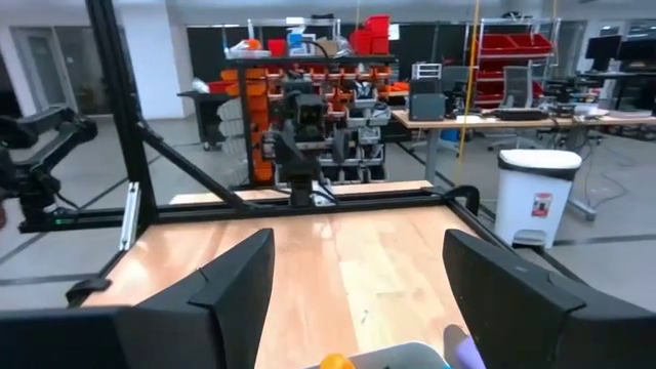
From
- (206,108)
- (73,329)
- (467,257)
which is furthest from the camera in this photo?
(206,108)

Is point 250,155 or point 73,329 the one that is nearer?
point 73,329

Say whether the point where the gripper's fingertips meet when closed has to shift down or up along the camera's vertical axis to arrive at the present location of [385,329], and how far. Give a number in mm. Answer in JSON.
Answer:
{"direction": "down", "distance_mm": 176}

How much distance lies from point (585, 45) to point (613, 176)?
2.315m

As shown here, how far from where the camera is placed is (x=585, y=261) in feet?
6.589

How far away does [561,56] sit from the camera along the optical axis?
468.0 centimetres

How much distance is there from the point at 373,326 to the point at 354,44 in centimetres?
211.6

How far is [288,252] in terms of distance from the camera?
640mm

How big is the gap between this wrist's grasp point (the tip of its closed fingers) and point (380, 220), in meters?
0.656

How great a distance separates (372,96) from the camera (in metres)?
2.251

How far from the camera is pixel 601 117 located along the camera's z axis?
2317 millimetres

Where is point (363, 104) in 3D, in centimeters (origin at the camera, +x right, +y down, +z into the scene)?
(22.9, -55.8, 223.6)

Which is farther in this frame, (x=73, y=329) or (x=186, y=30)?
(x=186, y=30)

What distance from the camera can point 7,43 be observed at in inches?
177.89

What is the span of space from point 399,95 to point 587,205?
1917mm

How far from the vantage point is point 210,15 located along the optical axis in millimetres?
4412

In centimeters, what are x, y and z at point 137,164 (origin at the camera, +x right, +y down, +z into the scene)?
(-41.3, -4.8, 71.0)

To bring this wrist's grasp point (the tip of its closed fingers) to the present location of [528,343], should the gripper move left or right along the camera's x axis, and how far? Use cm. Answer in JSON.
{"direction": "right", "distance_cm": 3.1}

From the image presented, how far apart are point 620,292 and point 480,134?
3.087 meters

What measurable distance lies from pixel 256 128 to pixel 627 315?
9.110 feet

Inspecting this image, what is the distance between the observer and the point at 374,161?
240.5 cm

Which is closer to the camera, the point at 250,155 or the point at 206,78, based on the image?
the point at 250,155

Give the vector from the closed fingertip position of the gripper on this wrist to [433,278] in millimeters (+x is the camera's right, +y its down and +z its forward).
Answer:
(163, 135, 444)

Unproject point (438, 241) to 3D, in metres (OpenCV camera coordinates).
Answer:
(0.217, 0.109, 0.661)

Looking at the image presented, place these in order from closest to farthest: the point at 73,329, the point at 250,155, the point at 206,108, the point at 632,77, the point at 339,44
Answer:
1. the point at 73,329
2. the point at 339,44
3. the point at 250,155
4. the point at 206,108
5. the point at 632,77

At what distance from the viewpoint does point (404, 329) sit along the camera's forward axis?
1.473 ft

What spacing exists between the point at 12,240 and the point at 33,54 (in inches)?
149.23
